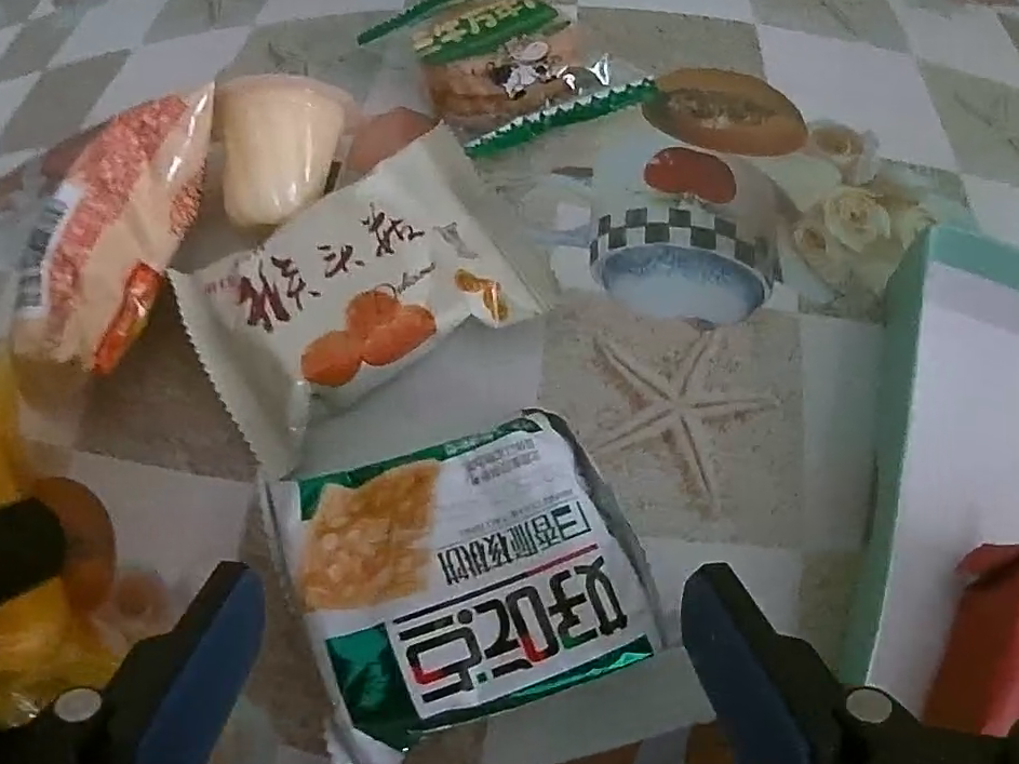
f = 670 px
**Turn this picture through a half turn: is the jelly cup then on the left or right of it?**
right

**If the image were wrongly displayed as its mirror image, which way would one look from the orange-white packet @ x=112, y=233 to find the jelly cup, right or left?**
left

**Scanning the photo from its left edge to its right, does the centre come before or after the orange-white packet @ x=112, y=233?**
after

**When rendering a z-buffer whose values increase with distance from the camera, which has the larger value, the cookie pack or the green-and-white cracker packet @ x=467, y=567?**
the cookie pack

